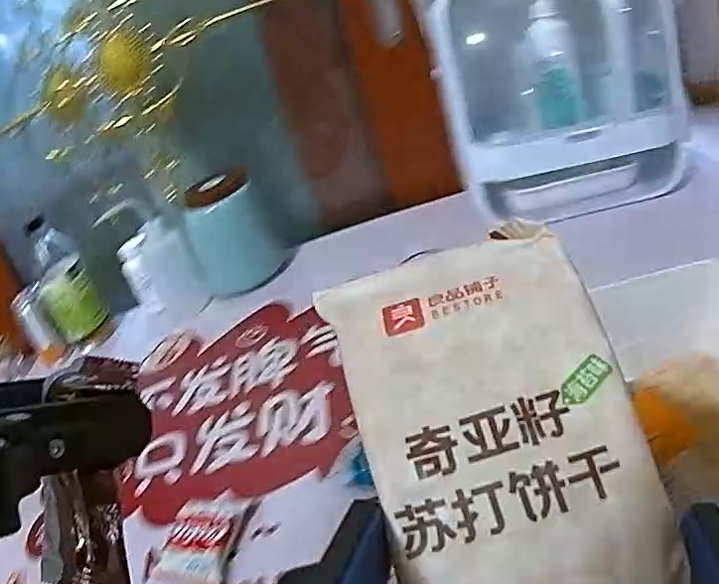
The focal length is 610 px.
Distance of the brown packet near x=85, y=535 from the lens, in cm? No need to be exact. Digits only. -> 17
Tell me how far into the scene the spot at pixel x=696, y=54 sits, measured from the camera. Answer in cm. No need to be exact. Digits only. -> 280
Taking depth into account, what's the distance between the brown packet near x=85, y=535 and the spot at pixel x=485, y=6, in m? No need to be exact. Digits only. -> 0.59
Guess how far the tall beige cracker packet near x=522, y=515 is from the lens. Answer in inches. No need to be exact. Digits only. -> 4
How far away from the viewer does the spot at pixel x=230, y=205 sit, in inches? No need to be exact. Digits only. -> 28
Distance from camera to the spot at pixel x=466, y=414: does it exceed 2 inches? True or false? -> True.
